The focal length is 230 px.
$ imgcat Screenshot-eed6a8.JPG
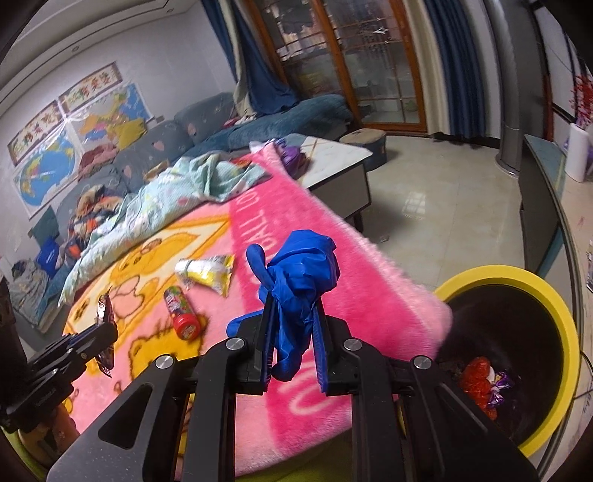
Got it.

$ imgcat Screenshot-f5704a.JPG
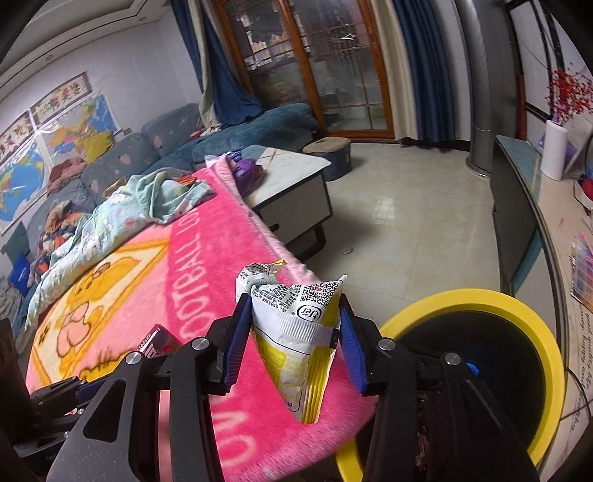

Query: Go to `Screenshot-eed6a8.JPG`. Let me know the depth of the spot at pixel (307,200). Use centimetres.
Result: 41cm
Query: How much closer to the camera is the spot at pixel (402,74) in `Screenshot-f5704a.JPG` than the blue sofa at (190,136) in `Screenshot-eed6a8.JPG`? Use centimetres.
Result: 116cm
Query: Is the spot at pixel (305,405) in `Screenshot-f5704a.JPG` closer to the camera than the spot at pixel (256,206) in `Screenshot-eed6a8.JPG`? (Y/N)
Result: Y
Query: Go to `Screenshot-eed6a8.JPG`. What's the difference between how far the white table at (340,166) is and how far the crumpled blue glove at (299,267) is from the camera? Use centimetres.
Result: 71cm
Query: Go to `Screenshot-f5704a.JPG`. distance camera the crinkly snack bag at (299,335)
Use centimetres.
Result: 10cm
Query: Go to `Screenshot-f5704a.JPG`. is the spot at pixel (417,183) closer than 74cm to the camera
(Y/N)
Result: N
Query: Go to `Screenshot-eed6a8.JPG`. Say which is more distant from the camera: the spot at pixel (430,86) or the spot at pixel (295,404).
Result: the spot at pixel (430,86)
